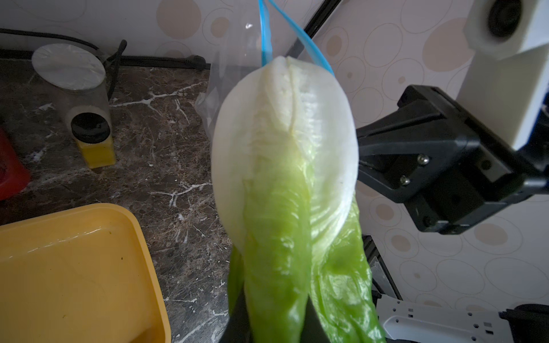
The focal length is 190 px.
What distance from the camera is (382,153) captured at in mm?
134

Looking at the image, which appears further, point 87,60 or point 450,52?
point 450,52

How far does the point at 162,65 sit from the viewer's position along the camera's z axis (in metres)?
0.513

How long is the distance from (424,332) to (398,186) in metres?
0.365

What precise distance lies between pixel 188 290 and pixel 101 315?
0.127m

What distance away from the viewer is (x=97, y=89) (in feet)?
0.891

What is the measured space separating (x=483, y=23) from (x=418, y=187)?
95mm

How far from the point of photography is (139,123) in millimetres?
427

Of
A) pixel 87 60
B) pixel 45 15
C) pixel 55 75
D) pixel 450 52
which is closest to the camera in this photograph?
pixel 55 75

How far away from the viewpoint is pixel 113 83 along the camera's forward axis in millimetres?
392

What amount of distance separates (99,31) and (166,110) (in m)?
0.191

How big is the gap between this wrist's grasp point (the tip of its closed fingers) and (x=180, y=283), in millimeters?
359

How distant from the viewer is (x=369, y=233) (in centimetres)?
75.0

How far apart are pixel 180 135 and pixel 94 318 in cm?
34.5

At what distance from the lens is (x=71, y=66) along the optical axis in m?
0.257

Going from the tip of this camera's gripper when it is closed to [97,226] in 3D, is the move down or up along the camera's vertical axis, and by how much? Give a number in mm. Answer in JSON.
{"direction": "down", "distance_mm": 37}

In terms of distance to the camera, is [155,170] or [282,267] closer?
[282,267]

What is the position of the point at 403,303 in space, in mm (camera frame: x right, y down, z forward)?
(270, 255, 392)

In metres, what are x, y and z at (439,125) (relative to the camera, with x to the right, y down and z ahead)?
(0.110, -0.028, 0.126)

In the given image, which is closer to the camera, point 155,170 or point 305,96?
point 305,96

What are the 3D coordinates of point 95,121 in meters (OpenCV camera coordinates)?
(-0.268, -0.071, 0.290)

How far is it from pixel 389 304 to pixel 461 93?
0.430 metres

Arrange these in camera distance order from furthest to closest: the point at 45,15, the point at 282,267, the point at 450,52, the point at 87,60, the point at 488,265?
the point at 488,265, the point at 450,52, the point at 45,15, the point at 87,60, the point at 282,267

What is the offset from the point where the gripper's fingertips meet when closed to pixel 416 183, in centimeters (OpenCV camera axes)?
(10.9, -4.2, 4.9)

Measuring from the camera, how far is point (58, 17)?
0.363m

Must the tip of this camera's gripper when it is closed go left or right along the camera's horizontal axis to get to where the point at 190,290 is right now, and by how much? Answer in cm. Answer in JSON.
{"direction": "left", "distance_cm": 15.9}

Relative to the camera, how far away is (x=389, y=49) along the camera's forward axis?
55.6 centimetres
